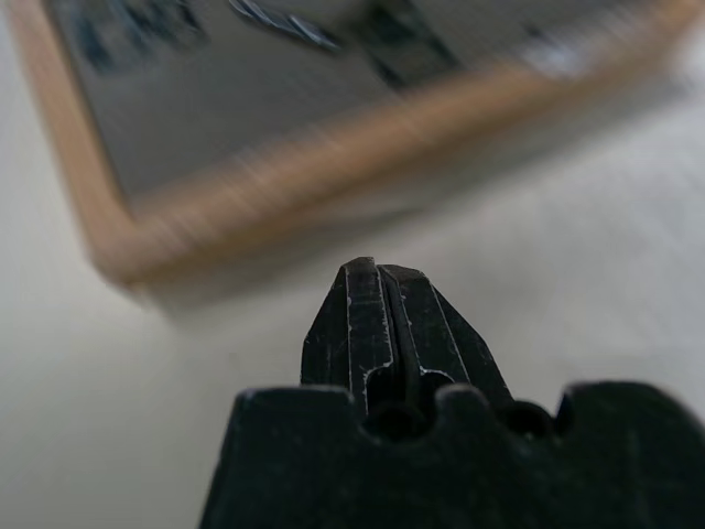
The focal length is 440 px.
Query: Length of the straight line joining the spot at column 234, row 339 and the spot at column 560, row 231 (mm)? No need to be exact. Number only.
Result: 95
Query: Would the spot at column 208, row 69 be more than 240 mm from the camera in this shot? (Y/N)
Result: N.
Query: what depth is the spot at column 560, row 231 at
Use mm. No need to be exact. Number only.
Result: 124
Query: For the log: distance between the spot at column 156, row 215 and the spot at column 670, row 291 (mm)? No need to be exact. Number only.
Result: 134
Query: Which of the spot at column 156, row 215 and the spot at column 614, row 453 is at the greater distance from the camera?
Result: spot at column 156, row 215
Query: How far does the spot at column 234, row 339 lie from the point of view of this shot (mm)? No need to be exact. Number only.
Result: 109
Query: Checking: how far is the spot at column 420, row 83 from my camera right now (mm)? No need to be exact. Number only.
Result: 118
